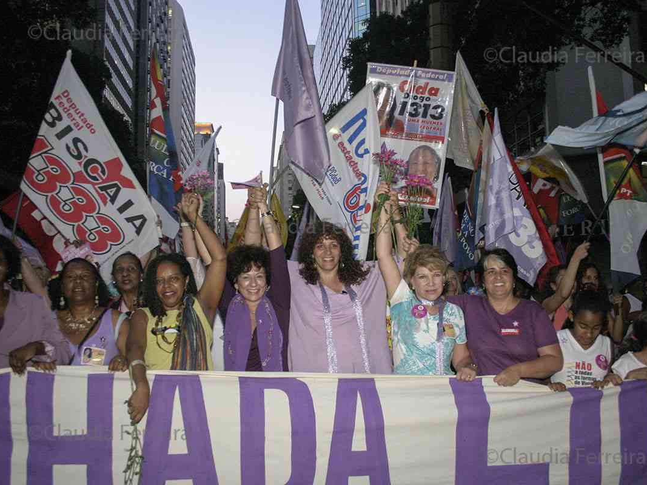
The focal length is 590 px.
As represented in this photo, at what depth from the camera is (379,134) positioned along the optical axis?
6.09 m

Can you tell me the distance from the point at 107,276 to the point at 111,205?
958 millimetres

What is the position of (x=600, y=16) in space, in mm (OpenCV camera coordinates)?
(8153, -6663, 17316)

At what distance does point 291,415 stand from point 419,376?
0.77 meters

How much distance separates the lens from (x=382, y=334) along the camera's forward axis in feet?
12.3

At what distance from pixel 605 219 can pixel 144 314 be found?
14.8 m

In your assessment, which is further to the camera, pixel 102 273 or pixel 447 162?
pixel 447 162

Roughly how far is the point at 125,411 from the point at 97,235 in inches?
95.1

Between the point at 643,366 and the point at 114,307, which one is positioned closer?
the point at 643,366

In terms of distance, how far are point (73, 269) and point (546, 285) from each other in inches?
161

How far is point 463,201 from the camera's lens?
2381 centimetres

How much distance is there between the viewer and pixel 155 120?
7.48 meters

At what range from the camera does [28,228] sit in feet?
18.9

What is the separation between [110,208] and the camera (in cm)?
549

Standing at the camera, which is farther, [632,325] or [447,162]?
[447,162]

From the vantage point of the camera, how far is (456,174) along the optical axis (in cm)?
1769

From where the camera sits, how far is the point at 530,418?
3.51m

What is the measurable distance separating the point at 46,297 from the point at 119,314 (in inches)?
42.4

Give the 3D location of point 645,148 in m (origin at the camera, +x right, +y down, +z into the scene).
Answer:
(2.93, -0.85, 5.36)

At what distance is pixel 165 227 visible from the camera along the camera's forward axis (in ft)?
23.9

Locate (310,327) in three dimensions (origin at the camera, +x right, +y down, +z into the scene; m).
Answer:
(-0.08, 0.52, 3.65)

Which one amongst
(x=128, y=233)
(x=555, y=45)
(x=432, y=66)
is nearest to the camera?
(x=128, y=233)

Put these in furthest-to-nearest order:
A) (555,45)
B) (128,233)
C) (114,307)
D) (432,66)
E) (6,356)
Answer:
(555,45)
(432,66)
(128,233)
(114,307)
(6,356)
